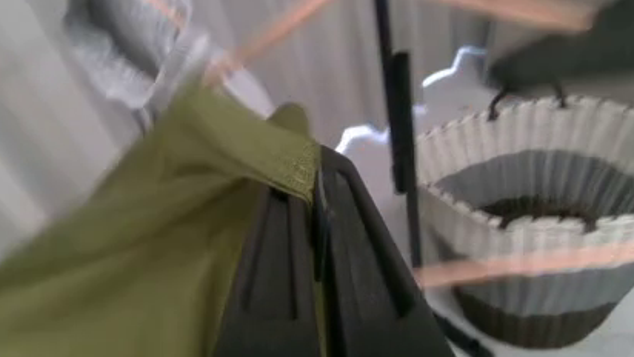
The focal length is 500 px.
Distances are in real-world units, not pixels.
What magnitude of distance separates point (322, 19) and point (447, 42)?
0.615 metres

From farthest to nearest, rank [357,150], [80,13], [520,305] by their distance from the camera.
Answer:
[357,150], [520,305], [80,13]

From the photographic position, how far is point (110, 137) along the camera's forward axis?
3.824 ft

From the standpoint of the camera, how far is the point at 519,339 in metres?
1.145

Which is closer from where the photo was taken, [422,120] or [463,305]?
[463,305]

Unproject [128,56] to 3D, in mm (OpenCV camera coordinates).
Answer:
(-199, -129, 509)

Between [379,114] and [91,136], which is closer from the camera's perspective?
[91,136]

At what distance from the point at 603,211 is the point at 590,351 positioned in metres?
0.308

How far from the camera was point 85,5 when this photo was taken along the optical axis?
0.477 metres

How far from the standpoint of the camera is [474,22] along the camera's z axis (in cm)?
188.5

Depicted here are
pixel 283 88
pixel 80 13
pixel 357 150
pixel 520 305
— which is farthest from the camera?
pixel 357 150

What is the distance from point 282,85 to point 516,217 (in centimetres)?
71.6

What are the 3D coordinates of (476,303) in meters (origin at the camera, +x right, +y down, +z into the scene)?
(0.349, 0.279, 1.154)

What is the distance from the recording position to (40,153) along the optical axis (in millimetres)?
1072

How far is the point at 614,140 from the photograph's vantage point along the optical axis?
104.8cm

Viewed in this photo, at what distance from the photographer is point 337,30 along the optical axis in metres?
1.509

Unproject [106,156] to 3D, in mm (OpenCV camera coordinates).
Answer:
(-518, -55, 1184)

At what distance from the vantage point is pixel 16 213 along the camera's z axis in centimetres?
109.1

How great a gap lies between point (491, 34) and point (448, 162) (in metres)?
0.752

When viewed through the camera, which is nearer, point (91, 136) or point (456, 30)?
point (91, 136)

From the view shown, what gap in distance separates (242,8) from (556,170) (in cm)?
83.7

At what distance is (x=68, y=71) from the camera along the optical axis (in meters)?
1.028

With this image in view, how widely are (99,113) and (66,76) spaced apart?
0.115 metres
